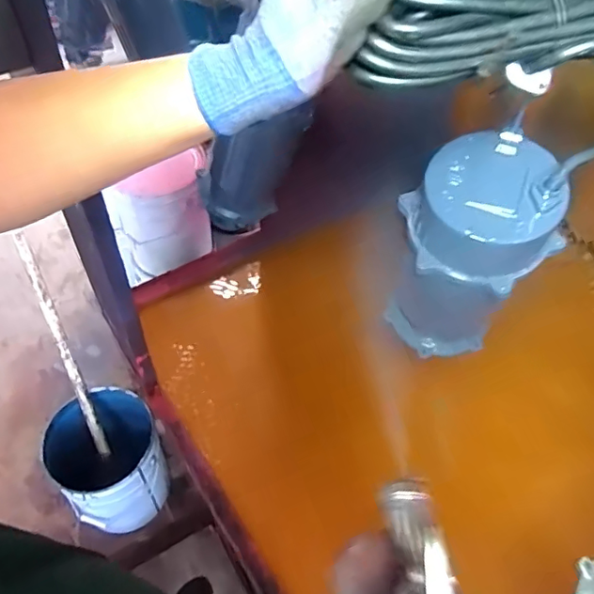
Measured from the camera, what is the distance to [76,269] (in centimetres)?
210.9

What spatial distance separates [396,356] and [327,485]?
14.04 inches

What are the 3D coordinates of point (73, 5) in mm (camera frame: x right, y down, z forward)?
(-503, -657, 1157)

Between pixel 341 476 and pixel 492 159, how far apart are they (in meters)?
0.789

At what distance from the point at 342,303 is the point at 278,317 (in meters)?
0.172

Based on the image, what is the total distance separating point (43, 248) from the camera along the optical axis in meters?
2.169

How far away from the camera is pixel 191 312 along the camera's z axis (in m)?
1.420

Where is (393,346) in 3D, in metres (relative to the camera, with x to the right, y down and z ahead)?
(0.233, 0.120, 1.307)

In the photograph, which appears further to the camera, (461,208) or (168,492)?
(168,492)

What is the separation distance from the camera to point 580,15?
1.081 feet

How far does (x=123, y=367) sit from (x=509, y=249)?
156.0 centimetres

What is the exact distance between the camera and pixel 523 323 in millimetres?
1255

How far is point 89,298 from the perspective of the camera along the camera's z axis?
2.107m

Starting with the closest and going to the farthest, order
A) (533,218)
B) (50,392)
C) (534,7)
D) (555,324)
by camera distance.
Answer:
(534,7), (533,218), (555,324), (50,392)

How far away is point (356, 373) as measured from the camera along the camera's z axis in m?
1.279

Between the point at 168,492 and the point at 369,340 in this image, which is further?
the point at 168,492

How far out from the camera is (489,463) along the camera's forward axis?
1.199 m

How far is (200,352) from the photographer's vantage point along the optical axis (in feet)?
4.477

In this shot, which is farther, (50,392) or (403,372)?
(50,392)

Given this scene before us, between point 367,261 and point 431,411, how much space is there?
395mm

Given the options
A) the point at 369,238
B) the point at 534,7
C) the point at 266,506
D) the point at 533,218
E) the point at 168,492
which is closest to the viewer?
the point at 534,7

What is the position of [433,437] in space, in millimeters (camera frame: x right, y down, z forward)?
(315, 325, 1253)

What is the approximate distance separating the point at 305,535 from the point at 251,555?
112 millimetres
